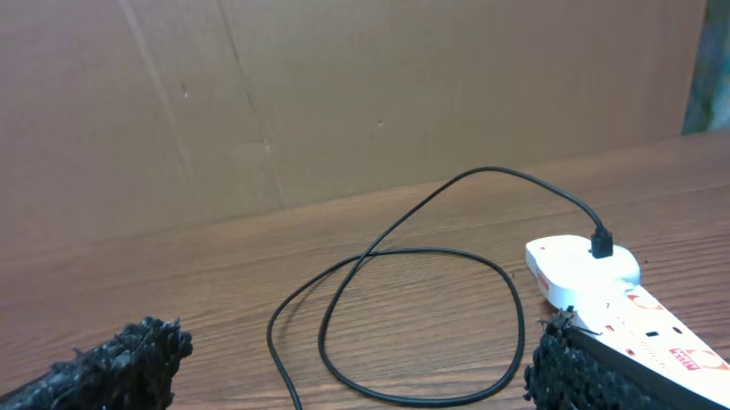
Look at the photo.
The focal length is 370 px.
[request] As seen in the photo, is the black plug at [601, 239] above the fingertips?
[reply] Yes.
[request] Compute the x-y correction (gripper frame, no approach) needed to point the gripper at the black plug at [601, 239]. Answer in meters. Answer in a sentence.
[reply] In the gripper's frame, pointing the fingers straight at the black plug at [601, 239] calls for a shift of 0.181 meters right and 0.070 meters down.
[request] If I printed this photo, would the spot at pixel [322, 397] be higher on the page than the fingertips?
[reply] No.
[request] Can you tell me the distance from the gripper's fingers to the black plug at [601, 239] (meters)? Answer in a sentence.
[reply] The distance from the fingertips to the black plug at [601, 239] is 0.259 meters.
